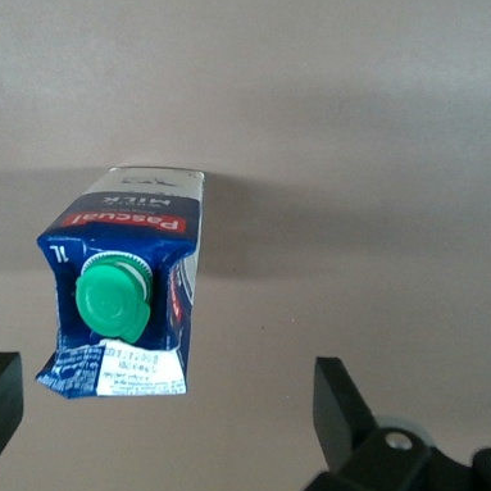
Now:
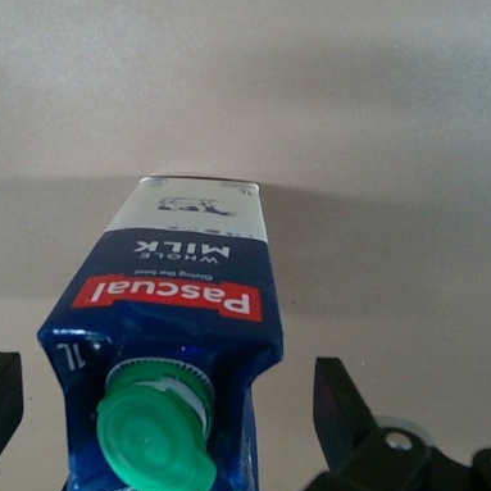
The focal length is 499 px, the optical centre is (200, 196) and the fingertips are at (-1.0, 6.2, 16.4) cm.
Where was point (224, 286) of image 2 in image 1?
[162, 217]
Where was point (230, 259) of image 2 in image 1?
[169, 206]
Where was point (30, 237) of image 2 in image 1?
[18, 219]
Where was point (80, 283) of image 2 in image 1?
[64, 216]
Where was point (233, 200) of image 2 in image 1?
[180, 179]
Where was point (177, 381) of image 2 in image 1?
[128, 265]
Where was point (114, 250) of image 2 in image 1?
[88, 202]
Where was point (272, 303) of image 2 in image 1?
[194, 227]
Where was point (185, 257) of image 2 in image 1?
[137, 204]
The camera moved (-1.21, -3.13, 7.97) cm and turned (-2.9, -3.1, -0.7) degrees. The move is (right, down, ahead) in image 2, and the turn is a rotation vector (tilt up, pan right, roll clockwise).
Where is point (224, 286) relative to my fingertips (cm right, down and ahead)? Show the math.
Match in image 1: (162, 217)
Lens distortion: small
With the camera's turn undone = (162, 217) rotated by (2.9, 3.1, 0.7) degrees = (189, 191)
Disparity in y = 191 − 286 = -95 px
Pixels from centre = 191 − 196 = -5 px
Depth = (focal length × move down − pixels from centre × move ahead) / disparity = (499 × (-3.13) − (-5) × 7.97) / (-95) = (-1561.87 − (-39.85)) / (-95) = -1522.02 / (-95) = 16.0 cm
Right of the camera = (x − centre x) × depth / focal length = (224 − 200) × 16.0 / 499 = 0.8 cm
Down from the camera = (y − centre y) × depth / focal length = (286 − 196) × 16.0 / 499 = 2.9 cm
Offset = (right, down, depth) − fingertips = (0.8, 2.9, 16.0) − (-1.0, 6.2, 16.4) = (1.8, -3.3, -0.4) cm
Is that point where the fingertips would close? no
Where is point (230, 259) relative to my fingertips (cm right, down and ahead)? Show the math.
Match in image 1: (169, 206)
Lens distortion: small
With the camera's turn undone = (169, 206) rotated by (2.9, 3.1, 0.7) degrees = (196, 181)
Disparity in y = 181 − 259 = -78 px
Pixels from centre = 181 − 196 = -15 px
Depth = (focal length × move down − pixels from centre × move ahead) / disparity = (499 × (-3.13) − (-15) × 7.97) / (-78) = (-1561.87 − (-119.55)) / (-78) = -1442.32 / (-78) = 18.5 cm
Right of the camera = (x − centre x) × depth / focal length = (230 − 200) × 18.5 / 499 = 1.1 cm
Down from the camera = (y − centre y) × depth / focal length = (259 − 196) × 18.5 / 499 = 2.3 cm
Offset = (right, down, depth) − fingertips = (1.1, 2.3, 18.5) − (-1.0, 6.2, 16.4) = (2.1, -3.9, 2.1) cm
Is that point where the fingertips would close? no
